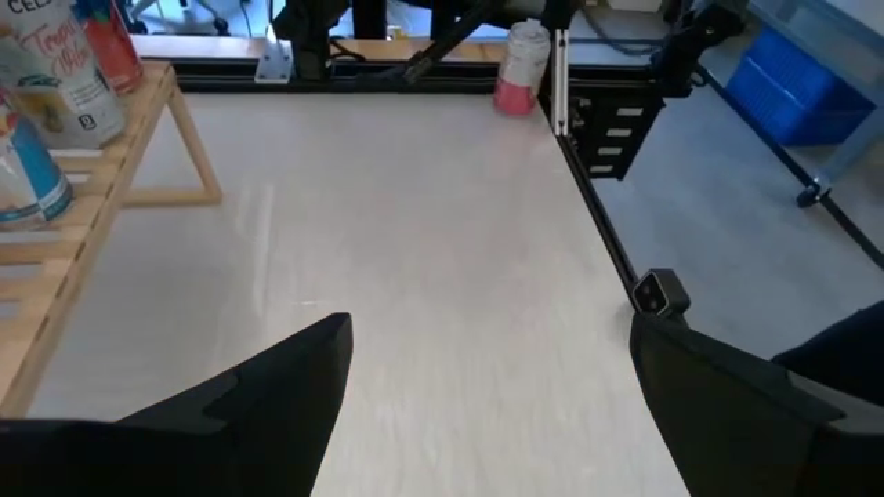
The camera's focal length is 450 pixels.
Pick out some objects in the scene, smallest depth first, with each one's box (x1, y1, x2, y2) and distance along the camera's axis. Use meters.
- wooden rack: [0, 61, 222, 417], 0.233 m
- blue and white can: [0, 95, 73, 231], 0.262 m
- white beverage can: [0, 0, 126, 149], 0.278 m
- red can: [73, 0, 144, 94], 0.320 m
- pink and white can: [494, 21, 551, 116], 0.638 m
- blue plastic crate: [747, 26, 874, 110], 2.117 m
- blue plastic crate: [727, 57, 870, 146], 2.264 m

